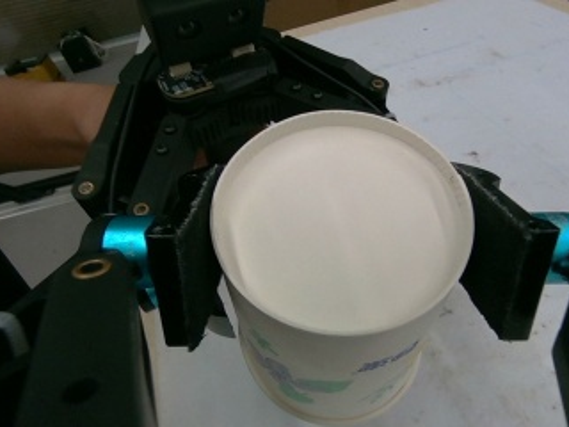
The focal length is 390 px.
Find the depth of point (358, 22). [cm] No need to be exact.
51

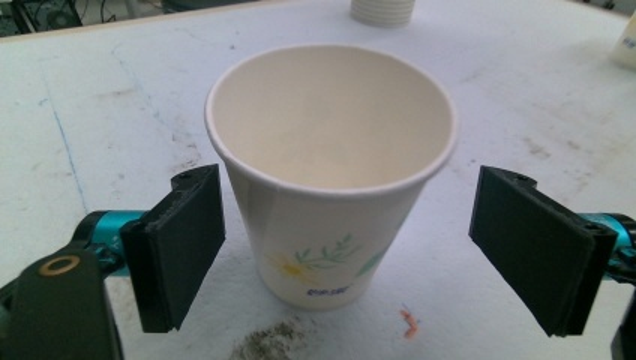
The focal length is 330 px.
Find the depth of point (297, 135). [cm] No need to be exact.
13

